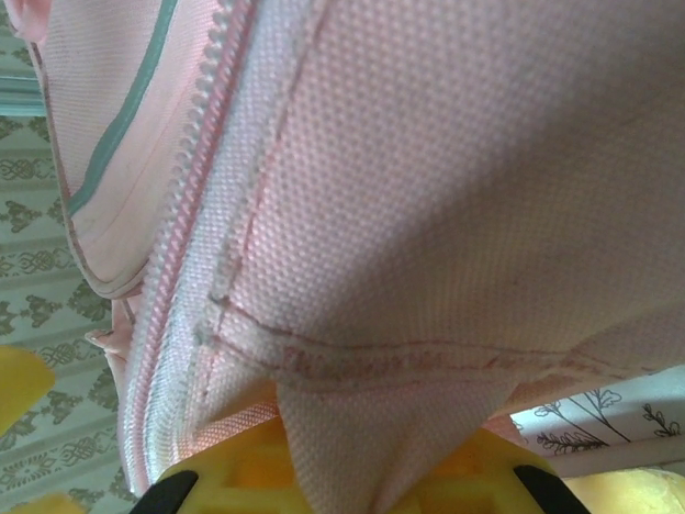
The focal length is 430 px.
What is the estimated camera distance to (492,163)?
43mm

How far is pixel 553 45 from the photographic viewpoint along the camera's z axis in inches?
1.52

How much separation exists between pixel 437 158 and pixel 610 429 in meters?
0.095

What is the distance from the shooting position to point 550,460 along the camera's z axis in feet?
0.374

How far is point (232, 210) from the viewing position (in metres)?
0.046

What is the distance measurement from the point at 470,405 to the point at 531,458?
0.056 feet

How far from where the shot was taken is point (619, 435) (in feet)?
0.328

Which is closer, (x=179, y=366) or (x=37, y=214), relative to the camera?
(x=179, y=366)

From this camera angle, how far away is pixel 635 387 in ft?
0.313

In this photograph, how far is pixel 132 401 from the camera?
0.062 meters

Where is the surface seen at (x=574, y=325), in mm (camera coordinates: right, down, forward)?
(34, 10, 62)

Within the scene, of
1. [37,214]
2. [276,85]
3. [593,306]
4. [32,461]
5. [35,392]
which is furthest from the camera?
[37,214]

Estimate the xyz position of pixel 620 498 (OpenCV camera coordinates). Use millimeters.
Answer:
(59, 51, 89)

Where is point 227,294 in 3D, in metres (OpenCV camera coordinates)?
(-0.013, 0.004, 0.049)

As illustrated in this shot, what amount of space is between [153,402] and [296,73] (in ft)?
0.161

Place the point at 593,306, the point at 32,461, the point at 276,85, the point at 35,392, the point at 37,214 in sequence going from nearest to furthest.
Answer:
the point at 276,85
the point at 593,306
the point at 35,392
the point at 32,461
the point at 37,214

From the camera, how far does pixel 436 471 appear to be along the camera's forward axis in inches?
2.45

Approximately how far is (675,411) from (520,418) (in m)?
0.039

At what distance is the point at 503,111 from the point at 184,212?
0.114 feet

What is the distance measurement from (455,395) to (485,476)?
0.57 inches

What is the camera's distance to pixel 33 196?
25.33 inches

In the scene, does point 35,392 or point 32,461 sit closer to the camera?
point 35,392

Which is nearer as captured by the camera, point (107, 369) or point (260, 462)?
point (260, 462)
